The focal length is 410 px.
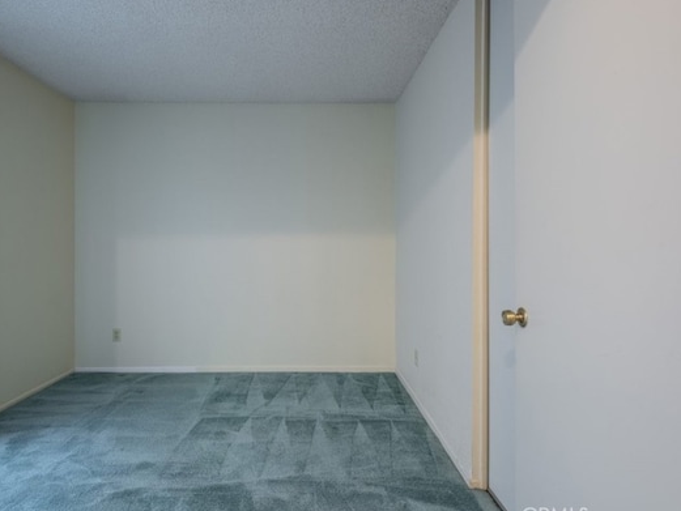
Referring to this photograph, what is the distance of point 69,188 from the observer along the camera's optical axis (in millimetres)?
3381

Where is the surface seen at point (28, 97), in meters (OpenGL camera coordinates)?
(-2.33, 1.18, -2.84)

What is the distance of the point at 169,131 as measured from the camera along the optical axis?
3.51 metres

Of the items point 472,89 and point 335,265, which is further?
point 335,265

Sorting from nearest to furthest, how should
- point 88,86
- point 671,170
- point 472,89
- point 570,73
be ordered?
point 671,170 < point 570,73 < point 472,89 < point 88,86

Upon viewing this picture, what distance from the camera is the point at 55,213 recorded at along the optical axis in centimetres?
319

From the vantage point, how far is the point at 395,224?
3674 mm

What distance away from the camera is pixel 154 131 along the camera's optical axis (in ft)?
11.5

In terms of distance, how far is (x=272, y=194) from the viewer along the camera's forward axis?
3.61 metres

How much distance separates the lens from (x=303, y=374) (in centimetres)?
356

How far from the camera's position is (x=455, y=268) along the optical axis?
7.00 feet

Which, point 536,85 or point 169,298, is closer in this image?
point 536,85

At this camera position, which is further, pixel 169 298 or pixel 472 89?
pixel 169 298

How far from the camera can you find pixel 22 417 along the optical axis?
2.56 meters

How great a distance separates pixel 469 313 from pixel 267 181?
2283 mm

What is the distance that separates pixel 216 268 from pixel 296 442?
5.88 ft

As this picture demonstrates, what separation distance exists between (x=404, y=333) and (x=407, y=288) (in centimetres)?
39

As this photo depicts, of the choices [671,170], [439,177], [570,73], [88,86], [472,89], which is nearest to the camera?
[671,170]

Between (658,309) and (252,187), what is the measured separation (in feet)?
10.3

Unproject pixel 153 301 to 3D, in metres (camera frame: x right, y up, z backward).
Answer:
(-1.68, -0.41, -3.54)

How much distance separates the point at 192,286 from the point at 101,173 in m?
1.30

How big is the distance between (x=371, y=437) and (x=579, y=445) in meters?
1.52

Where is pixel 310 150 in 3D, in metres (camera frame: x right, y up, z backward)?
(-0.28, 0.94, -3.62)
